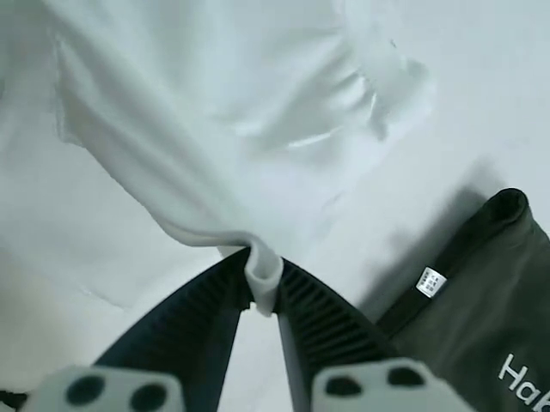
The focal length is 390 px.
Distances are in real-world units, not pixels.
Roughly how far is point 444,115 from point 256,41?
12.8cm

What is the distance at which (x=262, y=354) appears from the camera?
9.23 inches

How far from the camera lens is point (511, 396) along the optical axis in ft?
0.839

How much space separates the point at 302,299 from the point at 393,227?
0.156 m

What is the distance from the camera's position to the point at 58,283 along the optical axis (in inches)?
7.91

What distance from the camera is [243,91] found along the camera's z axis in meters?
0.207

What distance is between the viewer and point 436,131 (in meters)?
0.250

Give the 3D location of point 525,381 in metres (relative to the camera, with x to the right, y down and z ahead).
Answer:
(0.162, 0.117, 0.259)

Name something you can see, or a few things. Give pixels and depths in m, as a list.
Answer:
- small sewn tag (431, 280): 0.225 m

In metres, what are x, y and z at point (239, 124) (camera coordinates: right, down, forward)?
(-0.023, -0.043, 0.205)

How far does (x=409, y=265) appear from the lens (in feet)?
0.836

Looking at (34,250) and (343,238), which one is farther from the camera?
(343,238)

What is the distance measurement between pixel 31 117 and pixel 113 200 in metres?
0.055

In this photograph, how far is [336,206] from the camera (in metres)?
0.234

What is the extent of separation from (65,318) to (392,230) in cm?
19.4

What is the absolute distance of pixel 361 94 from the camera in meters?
0.227

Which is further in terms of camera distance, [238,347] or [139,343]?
[238,347]

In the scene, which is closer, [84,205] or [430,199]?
[84,205]
